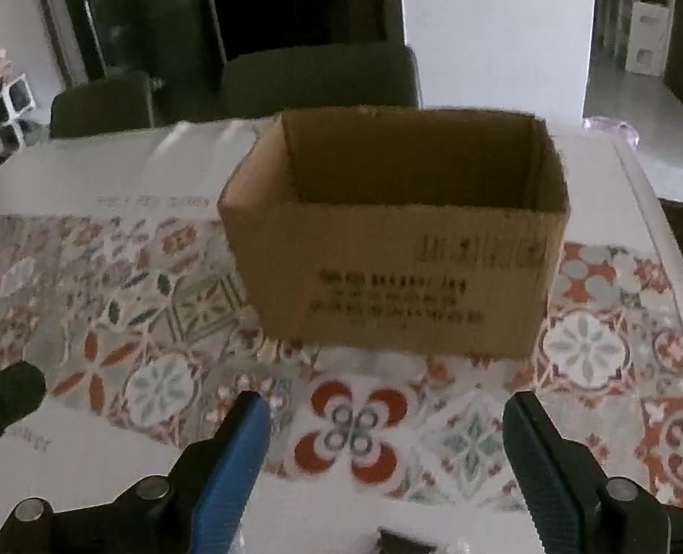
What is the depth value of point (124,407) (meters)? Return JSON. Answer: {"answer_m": 0.368}
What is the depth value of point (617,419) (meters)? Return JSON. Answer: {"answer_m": 0.288}
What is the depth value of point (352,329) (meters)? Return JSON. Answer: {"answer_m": 0.359}
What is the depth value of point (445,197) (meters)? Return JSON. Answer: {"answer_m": 0.413}
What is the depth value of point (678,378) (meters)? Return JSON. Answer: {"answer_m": 0.297}
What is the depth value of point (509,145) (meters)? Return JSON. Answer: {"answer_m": 0.359}
